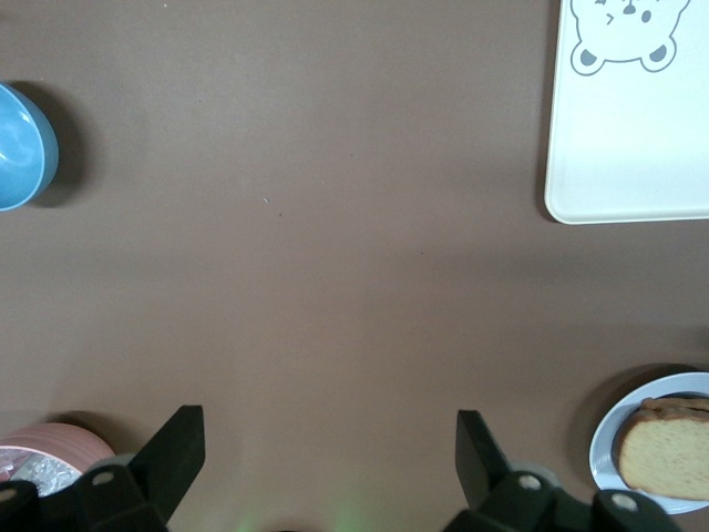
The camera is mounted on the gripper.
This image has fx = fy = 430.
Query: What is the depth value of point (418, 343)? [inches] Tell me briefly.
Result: Point (418, 343) has a depth from the camera of 21.3 in.
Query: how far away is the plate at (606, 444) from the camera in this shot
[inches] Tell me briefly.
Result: From the viewpoint of this photo, the plate at (606, 444) is 21.9 in away.
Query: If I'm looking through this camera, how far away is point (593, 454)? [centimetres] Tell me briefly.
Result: The range from the camera to point (593, 454) is 55.8 cm.
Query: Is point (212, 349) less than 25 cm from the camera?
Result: no
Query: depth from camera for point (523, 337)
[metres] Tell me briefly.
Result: From the viewpoint of this photo, point (523, 337) is 0.536 m away.
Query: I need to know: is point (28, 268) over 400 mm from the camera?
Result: yes
